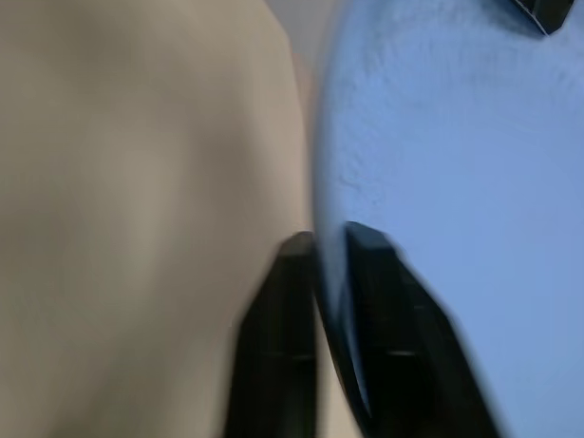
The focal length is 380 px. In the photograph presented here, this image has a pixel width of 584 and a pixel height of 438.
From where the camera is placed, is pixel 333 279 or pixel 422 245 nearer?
pixel 333 279

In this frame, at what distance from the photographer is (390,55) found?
4.72 inches

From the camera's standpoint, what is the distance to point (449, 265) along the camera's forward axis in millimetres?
116

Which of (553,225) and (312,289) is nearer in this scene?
(312,289)

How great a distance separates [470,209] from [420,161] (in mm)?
23

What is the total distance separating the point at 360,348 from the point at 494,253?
0.258ft

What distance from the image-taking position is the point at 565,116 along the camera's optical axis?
0.148 meters

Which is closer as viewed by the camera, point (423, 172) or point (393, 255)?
point (393, 255)

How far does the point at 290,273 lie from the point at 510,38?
0.437 feet

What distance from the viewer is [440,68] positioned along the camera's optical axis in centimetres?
12.9

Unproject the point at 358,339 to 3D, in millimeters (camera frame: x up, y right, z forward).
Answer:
(-22, 12, 69)

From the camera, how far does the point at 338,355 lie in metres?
0.073

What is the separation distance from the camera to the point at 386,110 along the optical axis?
0.119 m

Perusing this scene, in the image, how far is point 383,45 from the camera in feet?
0.388

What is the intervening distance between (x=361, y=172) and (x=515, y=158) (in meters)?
0.069

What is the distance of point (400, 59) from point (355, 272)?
0.081 meters

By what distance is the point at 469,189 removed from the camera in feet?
0.415

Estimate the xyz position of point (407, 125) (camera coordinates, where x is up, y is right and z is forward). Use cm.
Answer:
(3.0, 3.8, 12.2)

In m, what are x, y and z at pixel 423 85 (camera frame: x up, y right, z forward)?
(0.045, 0.044, 0.126)

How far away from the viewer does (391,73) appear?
12.1 centimetres
